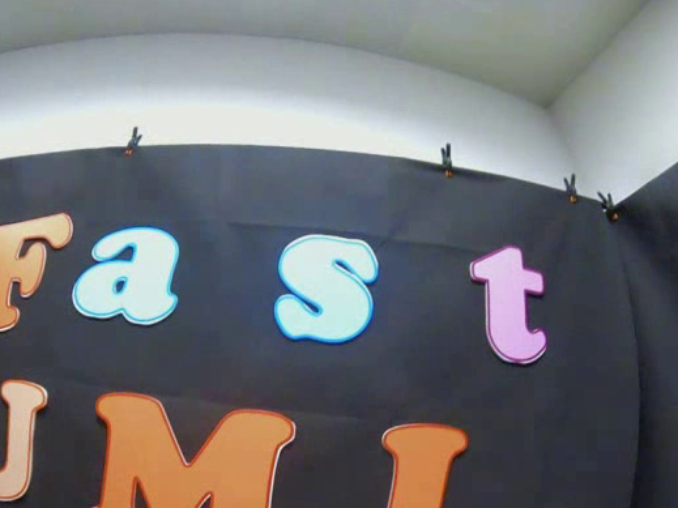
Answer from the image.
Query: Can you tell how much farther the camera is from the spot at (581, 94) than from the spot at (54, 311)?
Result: Approximately 1.420 m
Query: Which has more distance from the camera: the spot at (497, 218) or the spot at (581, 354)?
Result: The spot at (497, 218)
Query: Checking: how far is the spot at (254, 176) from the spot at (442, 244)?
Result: Approximately 0.446 m
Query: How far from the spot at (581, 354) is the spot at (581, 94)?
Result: Approximately 2.199 m
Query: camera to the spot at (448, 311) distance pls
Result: Approximately 0.784 m
